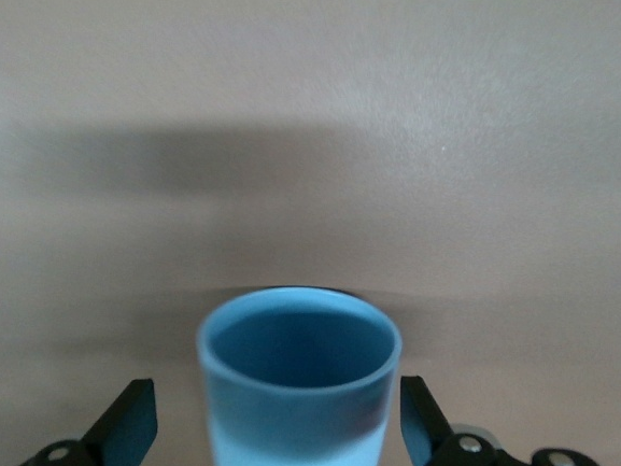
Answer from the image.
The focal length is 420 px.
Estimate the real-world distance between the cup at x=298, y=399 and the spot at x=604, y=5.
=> approximately 0.186 m
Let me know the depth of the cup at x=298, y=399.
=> approximately 0.137 m
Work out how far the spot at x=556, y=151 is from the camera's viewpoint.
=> approximately 0.173 m
